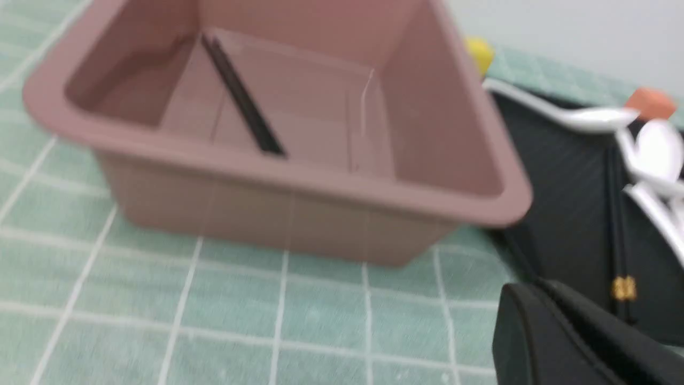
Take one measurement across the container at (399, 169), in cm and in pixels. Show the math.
Real span ~ 21.7 cm
Opposite edges: (53, 132), (505, 132)
Span in the image = 505 - 53 = 452 px
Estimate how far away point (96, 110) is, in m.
0.221
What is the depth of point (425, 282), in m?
0.286
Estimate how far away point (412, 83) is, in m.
0.379
